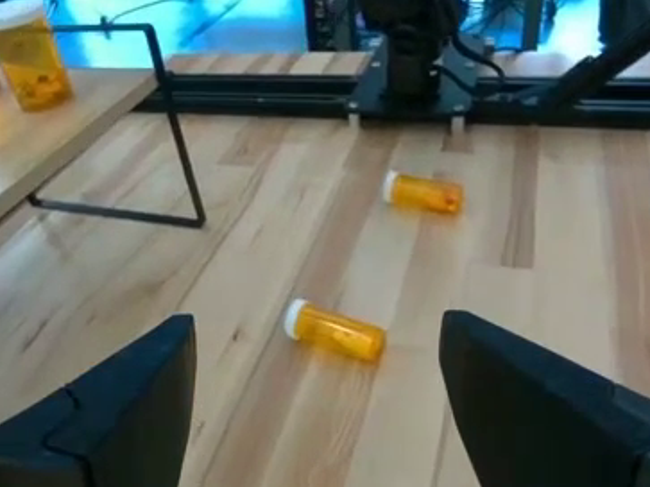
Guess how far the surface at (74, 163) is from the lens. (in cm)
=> About 63.1 cm.
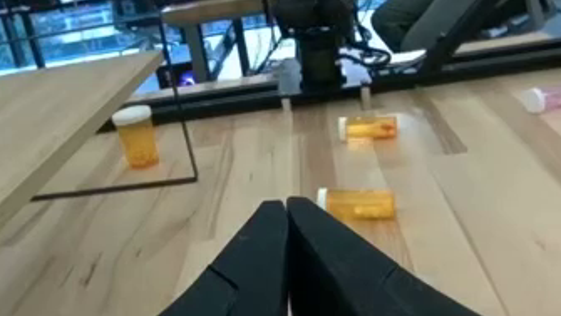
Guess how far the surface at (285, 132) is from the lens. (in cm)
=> About 67.7 cm.
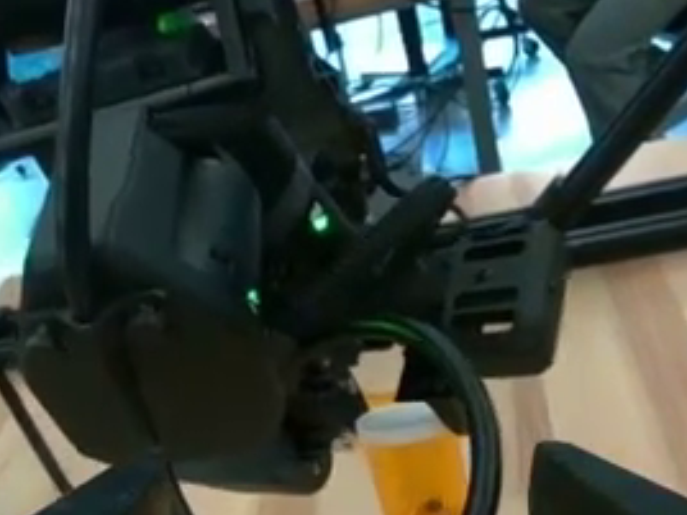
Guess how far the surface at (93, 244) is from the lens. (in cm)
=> About 17.8 cm.
